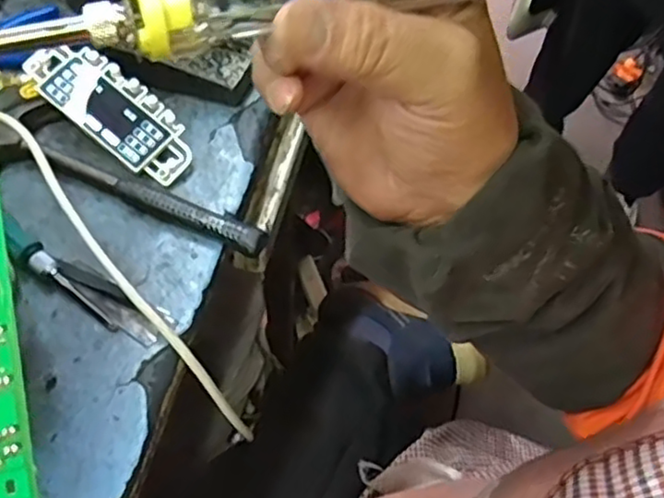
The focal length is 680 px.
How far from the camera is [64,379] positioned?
1.502 feet

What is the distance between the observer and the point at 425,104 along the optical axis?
0.232m

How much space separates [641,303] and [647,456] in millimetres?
97

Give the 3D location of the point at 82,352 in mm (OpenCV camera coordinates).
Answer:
(-172, 71, 469)

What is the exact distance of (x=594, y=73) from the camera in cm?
138.5

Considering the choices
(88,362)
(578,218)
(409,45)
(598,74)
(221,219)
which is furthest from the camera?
(598,74)

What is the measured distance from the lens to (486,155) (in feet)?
0.829

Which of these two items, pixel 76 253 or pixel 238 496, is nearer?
pixel 76 253

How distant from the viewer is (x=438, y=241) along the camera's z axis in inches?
10.64

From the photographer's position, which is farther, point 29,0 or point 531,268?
point 29,0

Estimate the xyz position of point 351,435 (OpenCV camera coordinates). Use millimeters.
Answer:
(19, 182, 664)

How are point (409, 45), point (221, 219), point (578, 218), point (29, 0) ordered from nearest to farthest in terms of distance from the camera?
1. point (409, 45)
2. point (578, 218)
3. point (221, 219)
4. point (29, 0)

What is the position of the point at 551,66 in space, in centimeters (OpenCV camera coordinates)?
(45.5, -37.7, 139.9)

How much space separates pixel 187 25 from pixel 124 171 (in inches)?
14.31

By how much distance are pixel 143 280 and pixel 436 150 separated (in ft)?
1.036

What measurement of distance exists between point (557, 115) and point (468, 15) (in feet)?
4.550

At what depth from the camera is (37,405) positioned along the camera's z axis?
0.448 m

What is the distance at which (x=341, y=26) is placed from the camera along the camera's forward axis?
210mm

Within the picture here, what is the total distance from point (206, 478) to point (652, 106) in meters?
1.199

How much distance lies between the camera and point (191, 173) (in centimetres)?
55.4

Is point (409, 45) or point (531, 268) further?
point (531, 268)

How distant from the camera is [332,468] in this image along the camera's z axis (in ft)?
2.123

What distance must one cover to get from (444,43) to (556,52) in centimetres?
124.7
